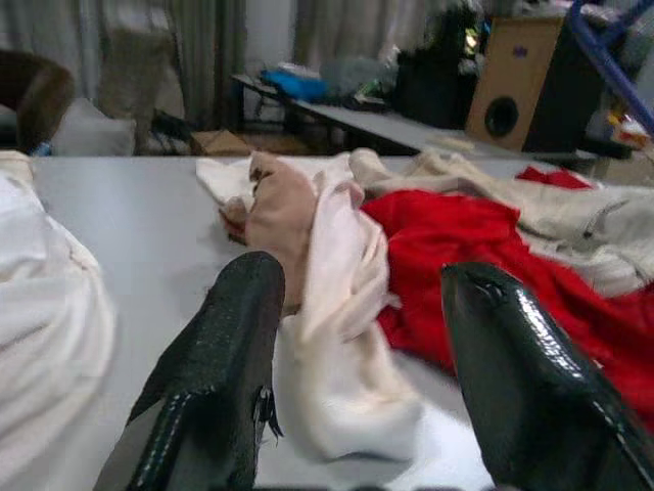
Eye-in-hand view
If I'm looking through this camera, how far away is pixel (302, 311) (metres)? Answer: Its depth is about 0.272m.
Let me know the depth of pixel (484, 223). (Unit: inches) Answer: 15.2in from the camera.
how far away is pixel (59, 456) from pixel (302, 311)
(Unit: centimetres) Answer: That's roughly 14.4cm.
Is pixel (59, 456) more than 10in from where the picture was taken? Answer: no
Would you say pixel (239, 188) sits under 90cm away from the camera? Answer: yes
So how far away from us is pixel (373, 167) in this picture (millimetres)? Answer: Pixel (373, 167) sits about 580mm away.
